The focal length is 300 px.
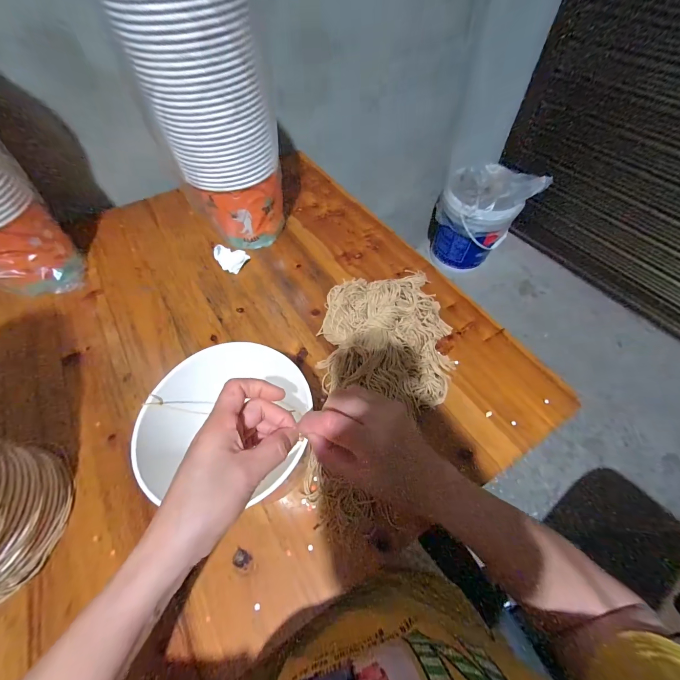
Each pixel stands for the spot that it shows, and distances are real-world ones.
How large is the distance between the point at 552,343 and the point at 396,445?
1.295 meters

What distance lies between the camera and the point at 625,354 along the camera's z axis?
4.046ft

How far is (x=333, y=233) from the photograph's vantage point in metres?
0.623

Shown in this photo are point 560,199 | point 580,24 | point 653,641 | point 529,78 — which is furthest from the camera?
point 560,199

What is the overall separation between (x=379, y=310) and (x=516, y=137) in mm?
1452

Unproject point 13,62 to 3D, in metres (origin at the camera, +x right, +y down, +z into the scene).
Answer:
(-0.554, -0.470, 0.512)

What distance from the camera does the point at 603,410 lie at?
1.151m

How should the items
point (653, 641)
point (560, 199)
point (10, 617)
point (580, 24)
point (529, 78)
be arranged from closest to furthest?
1. point (653, 641)
2. point (10, 617)
3. point (580, 24)
4. point (529, 78)
5. point (560, 199)

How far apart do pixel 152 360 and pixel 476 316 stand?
52.6 cm

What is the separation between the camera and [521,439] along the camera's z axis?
395 mm

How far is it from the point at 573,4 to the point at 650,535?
155.6cm

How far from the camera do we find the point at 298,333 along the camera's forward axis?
492 mm

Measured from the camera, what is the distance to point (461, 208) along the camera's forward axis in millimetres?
1178

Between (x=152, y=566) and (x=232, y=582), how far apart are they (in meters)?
0.191

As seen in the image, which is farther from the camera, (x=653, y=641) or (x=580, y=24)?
(x=580, y=24)

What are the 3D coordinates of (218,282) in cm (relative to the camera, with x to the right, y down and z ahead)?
(-22.6, -10.7, 56.2)

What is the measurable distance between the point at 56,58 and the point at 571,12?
146.8cm

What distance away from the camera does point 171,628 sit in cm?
31.2

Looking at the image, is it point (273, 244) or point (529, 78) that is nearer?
point (273, 244)

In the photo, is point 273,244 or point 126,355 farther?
point 273,244

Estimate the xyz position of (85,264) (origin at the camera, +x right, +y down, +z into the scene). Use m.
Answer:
(-0.503, -0.149, 0.597)

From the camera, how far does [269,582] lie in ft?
1.074

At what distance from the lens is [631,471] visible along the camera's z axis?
3.330ft
